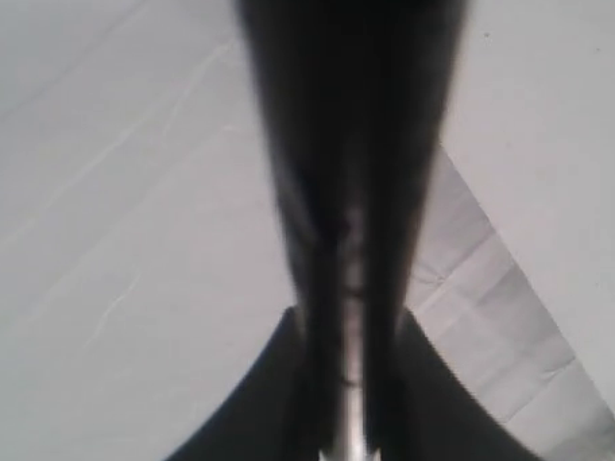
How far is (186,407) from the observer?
23.19 inches

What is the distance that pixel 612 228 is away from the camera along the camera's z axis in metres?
0.267

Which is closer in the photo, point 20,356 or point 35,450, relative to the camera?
point 20,356

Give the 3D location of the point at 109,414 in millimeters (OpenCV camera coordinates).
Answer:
(-157, 146, 557)

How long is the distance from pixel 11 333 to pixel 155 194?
0.451 feet

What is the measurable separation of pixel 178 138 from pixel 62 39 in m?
0.097

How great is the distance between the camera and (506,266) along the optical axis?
0.675 m

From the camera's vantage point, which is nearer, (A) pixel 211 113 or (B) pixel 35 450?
(A) pixel 211 113

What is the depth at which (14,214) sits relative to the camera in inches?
17.18

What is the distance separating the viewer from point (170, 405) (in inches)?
22.80

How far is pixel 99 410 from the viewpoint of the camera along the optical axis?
1.803 feet

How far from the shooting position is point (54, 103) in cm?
40.9

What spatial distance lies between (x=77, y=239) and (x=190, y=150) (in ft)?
0.318

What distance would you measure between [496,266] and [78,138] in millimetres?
425

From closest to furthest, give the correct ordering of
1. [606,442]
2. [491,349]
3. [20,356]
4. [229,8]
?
[229,8]
[20,356]
[491,349]
[606,442]

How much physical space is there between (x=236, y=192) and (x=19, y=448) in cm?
25.7

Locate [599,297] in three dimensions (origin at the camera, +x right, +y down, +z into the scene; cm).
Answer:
(16.9, 3.8, 38.2)

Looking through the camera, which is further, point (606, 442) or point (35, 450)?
point (606, 442)

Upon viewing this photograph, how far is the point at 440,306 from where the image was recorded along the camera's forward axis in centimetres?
66.5

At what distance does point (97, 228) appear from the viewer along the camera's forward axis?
466 millimetres

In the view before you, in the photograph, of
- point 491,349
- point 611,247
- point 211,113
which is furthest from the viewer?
point 491,349

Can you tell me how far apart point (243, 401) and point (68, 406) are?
494mm

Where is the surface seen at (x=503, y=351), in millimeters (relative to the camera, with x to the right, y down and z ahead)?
(220, 134, 748)
